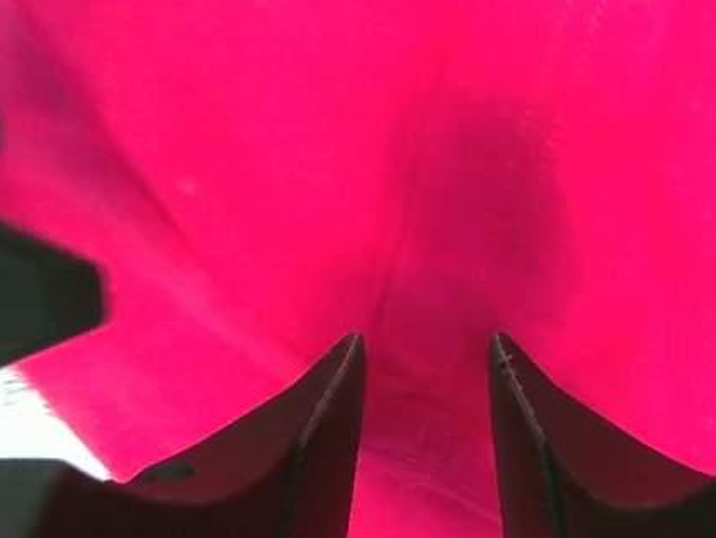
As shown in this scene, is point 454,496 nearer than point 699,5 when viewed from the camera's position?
No

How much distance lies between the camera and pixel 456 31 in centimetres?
14.8

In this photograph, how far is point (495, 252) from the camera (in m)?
0.153

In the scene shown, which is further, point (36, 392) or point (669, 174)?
point (36, 392)

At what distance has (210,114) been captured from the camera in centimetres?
16.4

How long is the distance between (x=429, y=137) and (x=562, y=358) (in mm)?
60

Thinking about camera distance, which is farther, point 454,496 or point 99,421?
point 99,421

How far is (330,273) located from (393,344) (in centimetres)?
2.3

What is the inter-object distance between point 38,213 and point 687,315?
164 mm

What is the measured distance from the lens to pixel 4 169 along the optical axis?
0.596 ft

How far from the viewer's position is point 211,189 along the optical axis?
0.166m

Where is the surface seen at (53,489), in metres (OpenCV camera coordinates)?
(-0.016, 0.011, 0.036)

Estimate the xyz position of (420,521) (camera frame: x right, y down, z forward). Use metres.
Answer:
(0.016, 0.064, 0.169)

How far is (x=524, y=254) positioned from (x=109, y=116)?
0.105 metres

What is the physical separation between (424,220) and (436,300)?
0.063 ft

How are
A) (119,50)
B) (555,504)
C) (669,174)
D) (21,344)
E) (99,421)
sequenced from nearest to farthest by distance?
(555,504)
(21,344)
(669,174)
(119,50)
(99,421)

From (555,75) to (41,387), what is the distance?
15.5 cm

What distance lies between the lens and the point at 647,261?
146 mm

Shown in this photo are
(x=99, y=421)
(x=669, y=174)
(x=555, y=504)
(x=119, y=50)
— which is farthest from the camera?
(x=99, y=421)

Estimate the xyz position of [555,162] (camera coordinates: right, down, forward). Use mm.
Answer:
(44, -24, 146)

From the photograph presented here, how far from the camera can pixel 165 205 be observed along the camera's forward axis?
0.557ft

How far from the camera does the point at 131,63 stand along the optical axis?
163mm

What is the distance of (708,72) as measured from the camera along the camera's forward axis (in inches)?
5.39
